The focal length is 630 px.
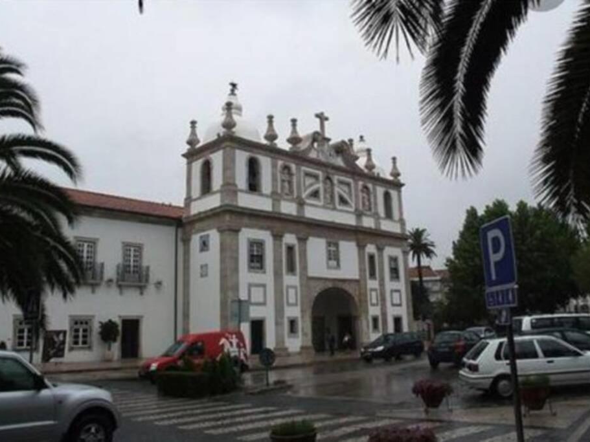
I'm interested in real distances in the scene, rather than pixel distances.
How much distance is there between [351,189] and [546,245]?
52.3 feet

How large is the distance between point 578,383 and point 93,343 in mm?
26110

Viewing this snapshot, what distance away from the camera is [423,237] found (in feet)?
246

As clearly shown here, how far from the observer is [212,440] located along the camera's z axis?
1110 centimetres

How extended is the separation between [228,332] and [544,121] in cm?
2378

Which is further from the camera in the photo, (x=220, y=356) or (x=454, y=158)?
(x=220, y=356)

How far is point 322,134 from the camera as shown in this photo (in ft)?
148

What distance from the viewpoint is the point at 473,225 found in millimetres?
52820

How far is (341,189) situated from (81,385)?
36.0 metres

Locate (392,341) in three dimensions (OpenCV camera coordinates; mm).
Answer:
(5605, 6948, 36494)

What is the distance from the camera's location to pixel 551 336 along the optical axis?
1687 cm

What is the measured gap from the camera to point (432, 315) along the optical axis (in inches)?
2485

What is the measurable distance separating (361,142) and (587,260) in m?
19.8

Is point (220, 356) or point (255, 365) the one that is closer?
point (220, 356)

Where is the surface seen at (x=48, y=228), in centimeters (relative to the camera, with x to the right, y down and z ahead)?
(-582, 17, 1513)

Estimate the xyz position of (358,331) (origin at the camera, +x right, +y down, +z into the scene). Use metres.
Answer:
(4.36, 7.60, 43.46)

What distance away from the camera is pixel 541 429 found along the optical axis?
10.9 m

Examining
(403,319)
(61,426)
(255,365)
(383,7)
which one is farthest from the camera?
(403,319)

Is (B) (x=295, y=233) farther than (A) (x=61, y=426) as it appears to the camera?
Yes

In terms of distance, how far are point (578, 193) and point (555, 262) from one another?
46493mm

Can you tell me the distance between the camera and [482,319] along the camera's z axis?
181 ft

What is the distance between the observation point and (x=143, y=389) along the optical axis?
75.5 ft

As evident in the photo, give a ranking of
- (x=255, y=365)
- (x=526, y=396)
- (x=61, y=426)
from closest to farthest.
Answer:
(x=61, y=426), (x=526, y=396), (x=255, y=365)
